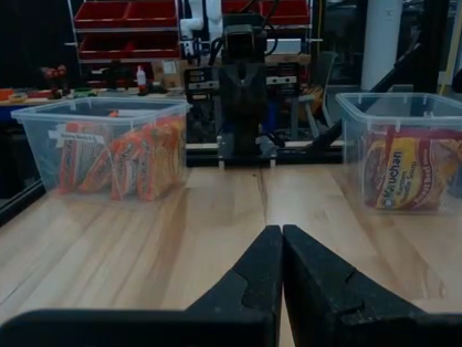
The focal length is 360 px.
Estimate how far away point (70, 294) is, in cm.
37.6
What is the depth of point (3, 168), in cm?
275.7
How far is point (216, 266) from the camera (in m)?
0.42
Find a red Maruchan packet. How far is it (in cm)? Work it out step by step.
Location: (415, 157)
Opposite edges: (363, 167), (457, 170)
Span in the image = sqrt((457 - 363)^2 + (170 - 167)^2) = 94 px
True span: about 13.1 cm
Distance from the camera = focal length * true span / span in the image = 360 * 13.1 / 94 = 50.2 cm
